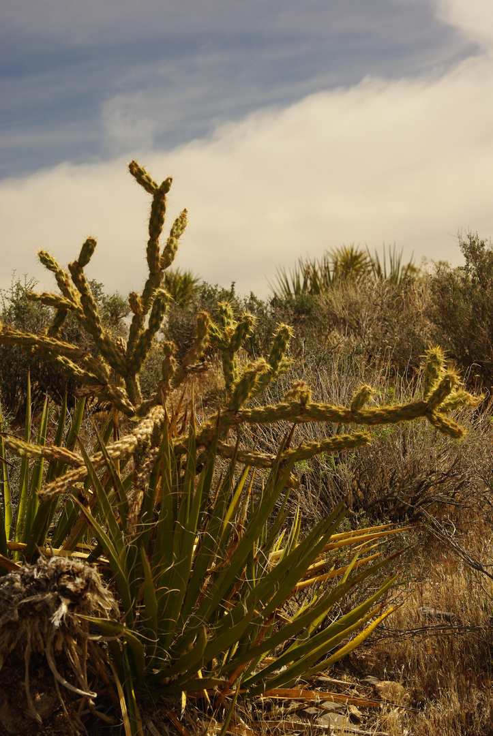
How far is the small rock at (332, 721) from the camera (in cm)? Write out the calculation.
Opposite edges: (316, 718), (348, 723)
Physical span ≈ 14.2 cm
Apparent span = √((348 − 316)² + (723 − 718)²) = 32 px
Focal length ≈ 540 px
Depth = focal length × physical span / apparent span = 540 × 14.2 / 32 = 239.6 cm
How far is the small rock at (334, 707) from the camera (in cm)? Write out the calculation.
Opposite edges: (320, 704), (346, 709)
Physical span ≈ 12.1 cm
Apparent span = √((346 − 320)² + (709 − 704)²) = 26 px
Depth = focal length × physical span / apparent span = 540 × 12.1 / 26 = 251.3 cm
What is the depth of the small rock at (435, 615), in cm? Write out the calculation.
Opposite edges: (418, 609), (456, 618)
Physical span ≈ 24.3 cm
Apparent span = √((456 − 418)² + (618 − 609)²) = 39 px
Depth = focal length × physical span / apparent span = 540 × 24.3 / 39 = 336.5 cm
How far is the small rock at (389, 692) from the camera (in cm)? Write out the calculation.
Opposite edges: (376, 684), (406, 695)
Physical span ≈ 16.1 cm
Apparent span = √((406 − 376)² + (695 − 684)²) = 32 px
Depth = focal length × physical span / apparent span = 540 × 16.1 / 32 = 271.7 cm
